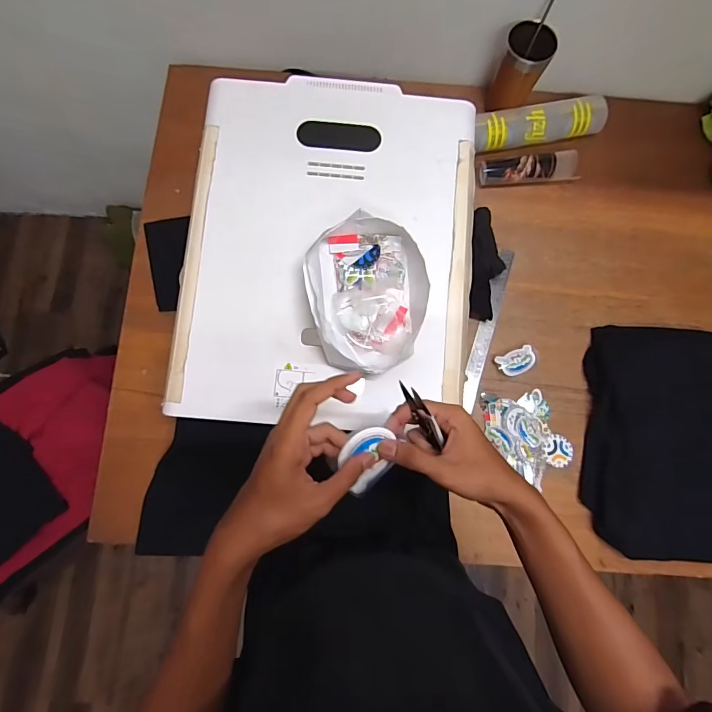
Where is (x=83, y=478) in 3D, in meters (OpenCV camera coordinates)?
(-0.557, 0.249, 0.841)

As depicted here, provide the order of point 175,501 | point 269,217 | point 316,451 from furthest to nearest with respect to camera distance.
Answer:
1. point 175,501
2. point 269,217
3. point 316,451

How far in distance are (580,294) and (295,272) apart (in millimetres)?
518

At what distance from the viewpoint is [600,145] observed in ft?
2.52

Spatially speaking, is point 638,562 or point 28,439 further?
point 28,439

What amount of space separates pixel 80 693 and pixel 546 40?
2079 millimetres

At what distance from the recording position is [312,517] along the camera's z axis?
344 mm

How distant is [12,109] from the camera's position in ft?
4.91

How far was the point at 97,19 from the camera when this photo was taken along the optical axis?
60.00 inches

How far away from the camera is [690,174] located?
0.79 metres

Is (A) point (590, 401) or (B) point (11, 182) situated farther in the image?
(B) point (11, 182)

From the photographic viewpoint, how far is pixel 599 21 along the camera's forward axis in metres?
0.67

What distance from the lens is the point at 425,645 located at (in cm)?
35.5

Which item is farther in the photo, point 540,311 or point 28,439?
point 28,439

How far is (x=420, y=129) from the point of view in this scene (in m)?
0.60

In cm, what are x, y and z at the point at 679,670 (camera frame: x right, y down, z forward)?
(117.8, 114.4, 149.9)

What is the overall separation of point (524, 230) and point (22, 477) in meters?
1.13

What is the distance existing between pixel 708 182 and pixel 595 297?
35.4cm

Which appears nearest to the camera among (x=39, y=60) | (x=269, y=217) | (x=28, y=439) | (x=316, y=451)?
(x=316, y=451)

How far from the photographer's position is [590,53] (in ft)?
2.34

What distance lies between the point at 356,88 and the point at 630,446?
721 millimetres

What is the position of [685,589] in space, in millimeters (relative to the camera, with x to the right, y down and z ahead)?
(1174, 831, 1462)

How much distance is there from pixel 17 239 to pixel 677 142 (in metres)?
2.06
